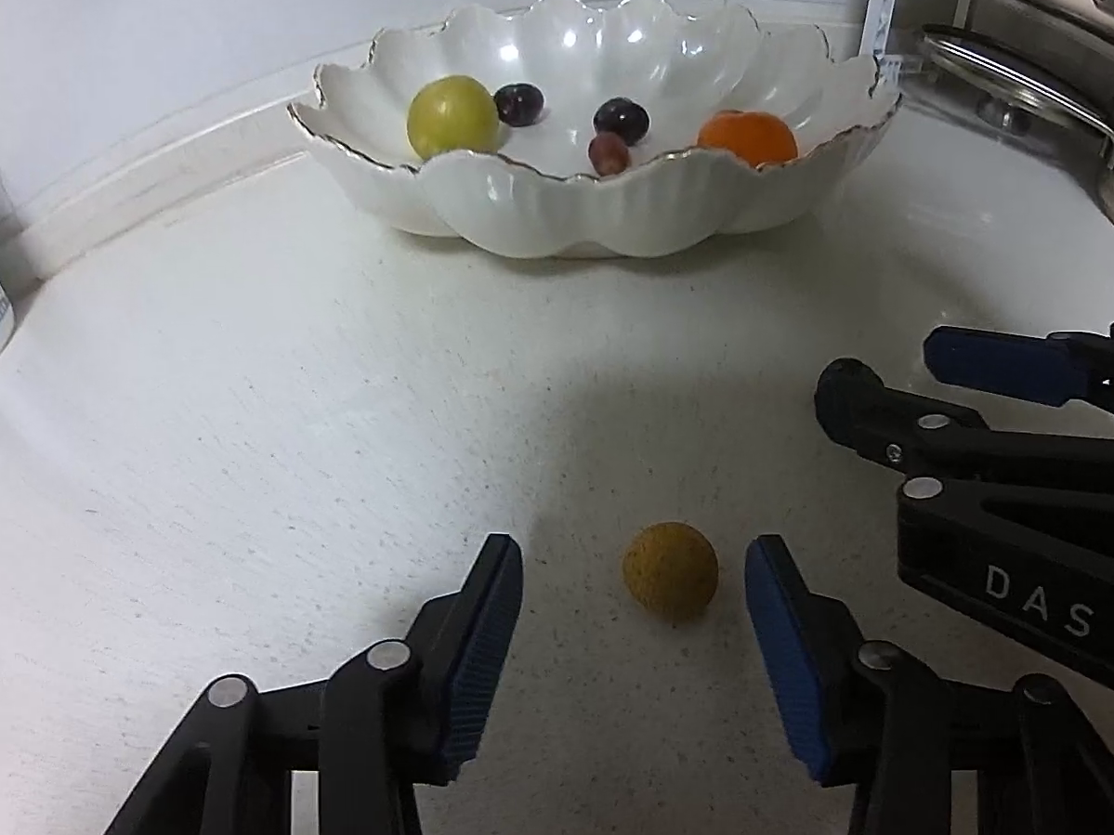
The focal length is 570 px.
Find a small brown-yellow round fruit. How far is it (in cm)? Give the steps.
Pixel: (667, 560)
Endpoints: (649, 610), (694, 529)
Span in the image = sqrt((694 - 649)^2 + (610 - 529)^2) = 93 px
True span: about 2.2 cm
Distance = focal length * true span / span in the image = 570 * 2.2 / 93 = 13.5 cm
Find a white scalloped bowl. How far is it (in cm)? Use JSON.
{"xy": [533, 196], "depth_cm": 15.8}
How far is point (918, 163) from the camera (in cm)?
31.4
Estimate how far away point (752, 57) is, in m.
0.298
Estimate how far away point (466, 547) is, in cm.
14.6
